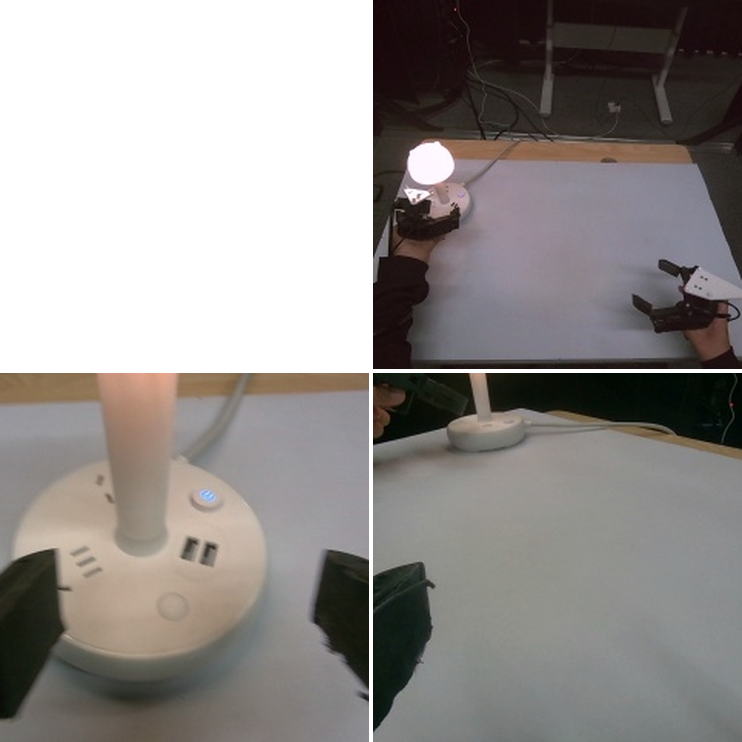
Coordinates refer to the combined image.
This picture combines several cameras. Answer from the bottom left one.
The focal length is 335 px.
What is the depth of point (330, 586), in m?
0.088
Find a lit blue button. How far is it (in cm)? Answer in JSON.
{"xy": [206, 496], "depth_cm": 16.8}
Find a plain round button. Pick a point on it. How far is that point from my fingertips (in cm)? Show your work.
Where the fingertips would meet: at (185, 579), depth ≈ 11.4 cm
Plain round button: at (173, 606), depth ≈ 13.5 cm
Ahead = object depth - fingertip depth = 13.5 - 11.4 = 2.1 cm
Right of the fingertips ≈ -0.3 cm
Down from the fingertips ≈ 1.2 cm
Total distance = √(ahead² + right² + down²) = √(2.1² + (-0.3)² + 1.2²) = 2.4 cm
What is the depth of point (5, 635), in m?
0.066
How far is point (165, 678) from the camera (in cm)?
14.7
